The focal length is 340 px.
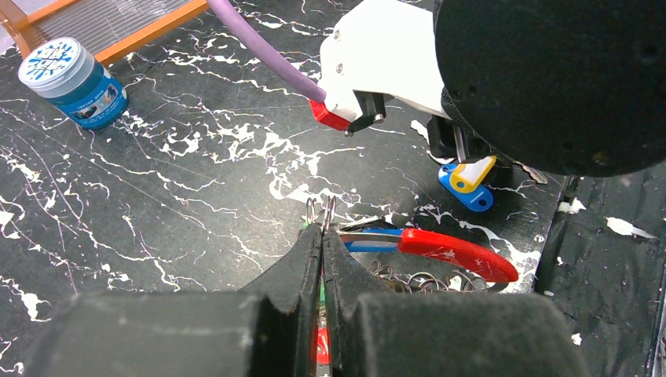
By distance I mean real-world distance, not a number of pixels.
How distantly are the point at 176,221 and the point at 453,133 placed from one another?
0.24 metres

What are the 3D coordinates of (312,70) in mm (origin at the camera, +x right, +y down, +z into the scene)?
(-15, -129, 360)

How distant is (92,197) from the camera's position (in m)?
0.33

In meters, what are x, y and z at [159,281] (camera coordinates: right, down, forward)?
(-0.137, 0.073, 0.276)

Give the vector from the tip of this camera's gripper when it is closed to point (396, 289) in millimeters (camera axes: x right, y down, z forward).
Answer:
(52, 52, 94)

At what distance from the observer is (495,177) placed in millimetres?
271

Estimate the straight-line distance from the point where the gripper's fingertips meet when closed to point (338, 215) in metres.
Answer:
0.13

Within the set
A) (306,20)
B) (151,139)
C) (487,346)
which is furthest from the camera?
(306,20)

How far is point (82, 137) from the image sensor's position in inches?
14.57

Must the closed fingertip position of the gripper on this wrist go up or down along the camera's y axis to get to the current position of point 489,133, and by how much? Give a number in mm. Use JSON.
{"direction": "up", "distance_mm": 35}

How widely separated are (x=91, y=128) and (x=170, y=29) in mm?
151

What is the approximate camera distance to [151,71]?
403 millimetres

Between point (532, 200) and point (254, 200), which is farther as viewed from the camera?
point (254, 200)

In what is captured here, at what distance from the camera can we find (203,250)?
11.12 inches

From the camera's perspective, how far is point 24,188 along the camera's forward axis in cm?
34.9

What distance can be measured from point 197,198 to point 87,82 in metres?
0.17

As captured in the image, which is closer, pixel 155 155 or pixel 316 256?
pixel 316 256

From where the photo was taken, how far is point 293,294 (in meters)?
0.07

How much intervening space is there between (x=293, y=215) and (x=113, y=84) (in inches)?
10.08

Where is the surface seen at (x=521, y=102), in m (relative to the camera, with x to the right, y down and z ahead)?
(0.051, -0.023, 0.088)

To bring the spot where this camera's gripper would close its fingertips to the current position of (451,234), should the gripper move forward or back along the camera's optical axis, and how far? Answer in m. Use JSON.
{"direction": "forward", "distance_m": 0.106}

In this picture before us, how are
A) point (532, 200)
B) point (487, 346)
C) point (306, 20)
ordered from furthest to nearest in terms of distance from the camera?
point (306, 20) → point (532, 200) → point (487, 346)

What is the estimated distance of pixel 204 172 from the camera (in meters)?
0.32

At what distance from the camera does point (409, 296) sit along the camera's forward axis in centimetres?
3.3

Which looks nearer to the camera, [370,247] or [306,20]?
[370,247]

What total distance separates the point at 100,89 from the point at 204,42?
130 mm

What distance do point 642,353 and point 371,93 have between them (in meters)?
0.23
